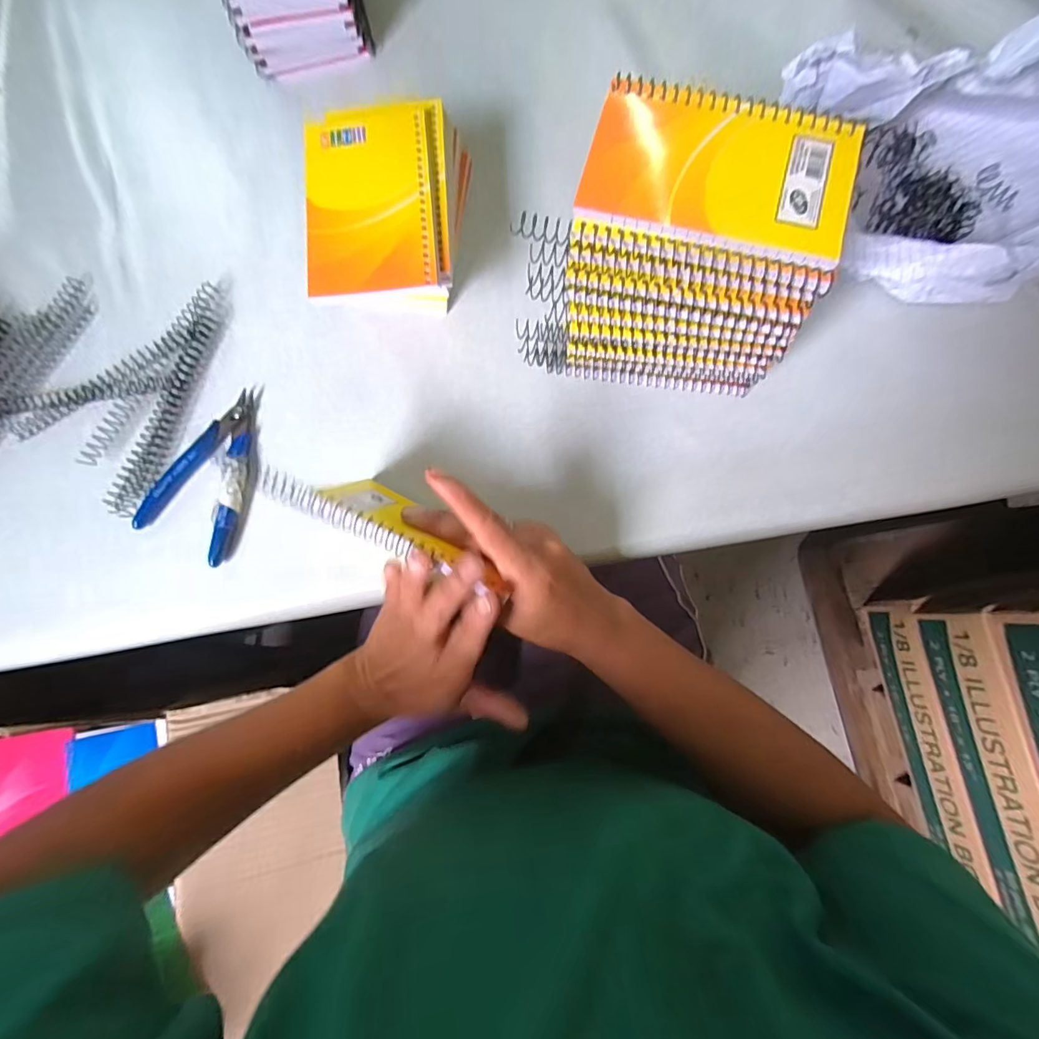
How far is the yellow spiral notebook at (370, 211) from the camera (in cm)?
32.2
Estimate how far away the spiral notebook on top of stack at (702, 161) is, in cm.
24.7
